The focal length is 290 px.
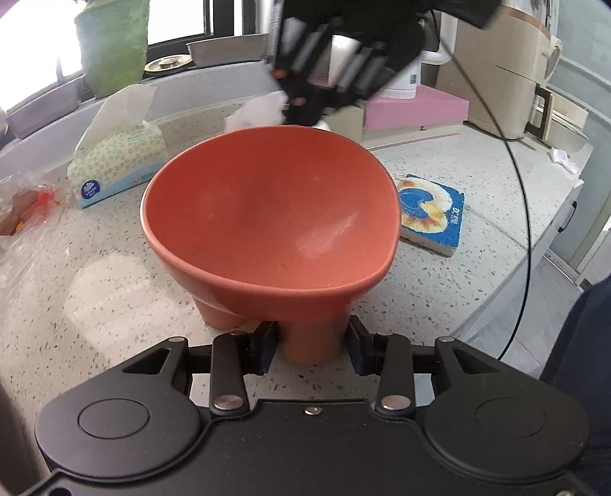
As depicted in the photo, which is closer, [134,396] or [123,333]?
[134,396]

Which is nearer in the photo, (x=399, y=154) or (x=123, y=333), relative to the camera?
(x=123, y=333)

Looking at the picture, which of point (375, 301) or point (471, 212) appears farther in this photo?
point (471, 212)

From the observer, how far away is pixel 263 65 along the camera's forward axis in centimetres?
38.7

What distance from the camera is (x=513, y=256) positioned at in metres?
0.230

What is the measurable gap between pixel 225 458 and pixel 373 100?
382 millimetres

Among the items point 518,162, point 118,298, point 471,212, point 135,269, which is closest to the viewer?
point 118,298

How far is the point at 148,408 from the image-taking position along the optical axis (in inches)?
2.02

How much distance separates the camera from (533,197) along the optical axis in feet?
1.050

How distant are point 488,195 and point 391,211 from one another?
0.256m

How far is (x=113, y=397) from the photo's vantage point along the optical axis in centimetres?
5.1

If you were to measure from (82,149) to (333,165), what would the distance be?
306 millimetres

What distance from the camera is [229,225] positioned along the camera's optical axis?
0.169 meters

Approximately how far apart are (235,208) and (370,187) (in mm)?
84

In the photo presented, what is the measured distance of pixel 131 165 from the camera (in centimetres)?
27.7

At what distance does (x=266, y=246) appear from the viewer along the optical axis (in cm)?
17.7

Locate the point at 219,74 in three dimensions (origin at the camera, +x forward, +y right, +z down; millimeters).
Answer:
(360, -144, -273)

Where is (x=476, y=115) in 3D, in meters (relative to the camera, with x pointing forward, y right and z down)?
(0.505, 0.362, -0.304)

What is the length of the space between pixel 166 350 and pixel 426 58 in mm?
484

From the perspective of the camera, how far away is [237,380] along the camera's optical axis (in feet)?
0.226

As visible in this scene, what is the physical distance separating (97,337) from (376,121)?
0.378 metres

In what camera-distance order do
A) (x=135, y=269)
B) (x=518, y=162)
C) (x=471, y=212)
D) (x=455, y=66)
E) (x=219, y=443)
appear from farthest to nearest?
(x=455, y=66) → (x=518, y=162) → (x=471, y=212) → (x=135, y=269) → (x=219, y=443)

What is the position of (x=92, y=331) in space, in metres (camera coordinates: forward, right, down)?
(0.158, -0.164, 0.060)
